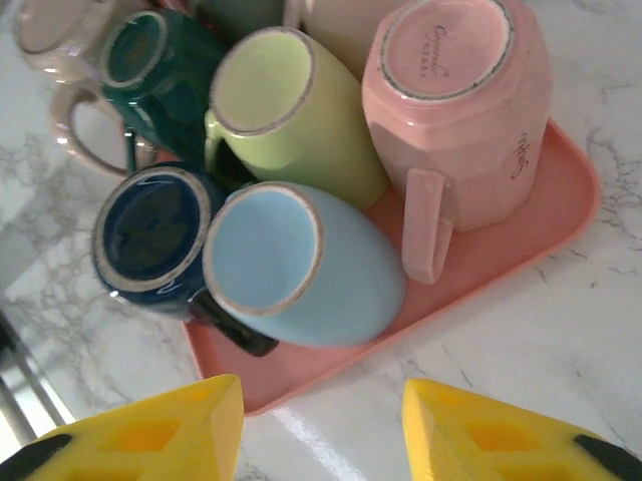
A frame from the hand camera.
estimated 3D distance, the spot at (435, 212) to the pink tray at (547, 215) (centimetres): 8.7
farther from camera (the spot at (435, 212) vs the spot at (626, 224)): spot at (626, 224)
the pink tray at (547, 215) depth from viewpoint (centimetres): 21.7
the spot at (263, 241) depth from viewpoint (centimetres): 16.4
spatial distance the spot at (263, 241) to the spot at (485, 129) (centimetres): 9.5
